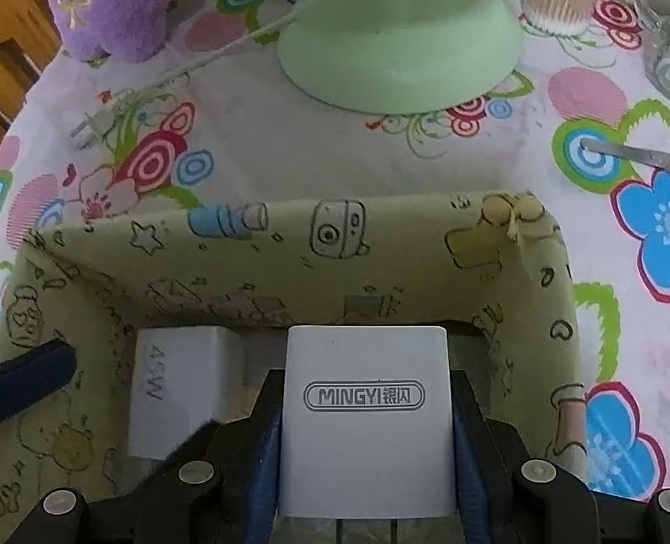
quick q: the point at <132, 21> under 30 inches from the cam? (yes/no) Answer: Yes.
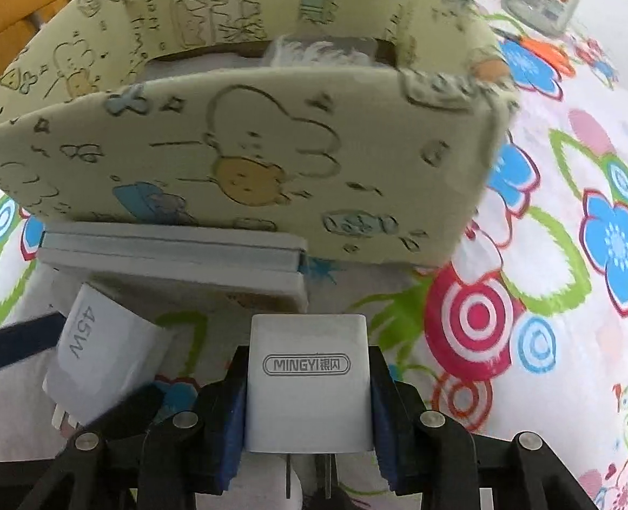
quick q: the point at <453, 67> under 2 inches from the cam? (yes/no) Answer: No.
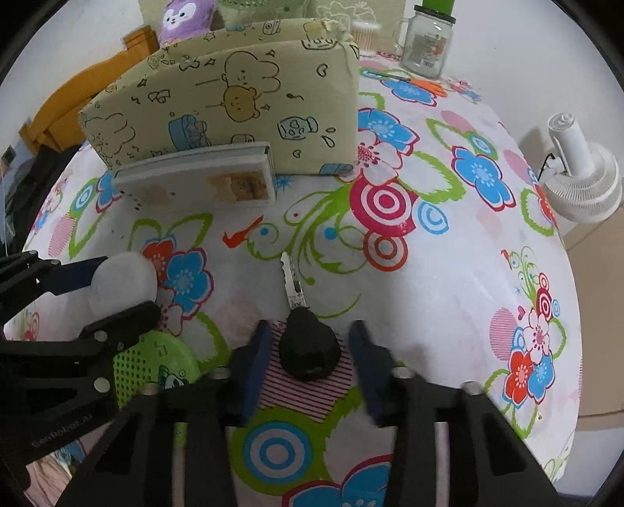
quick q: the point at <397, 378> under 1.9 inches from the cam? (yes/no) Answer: No.
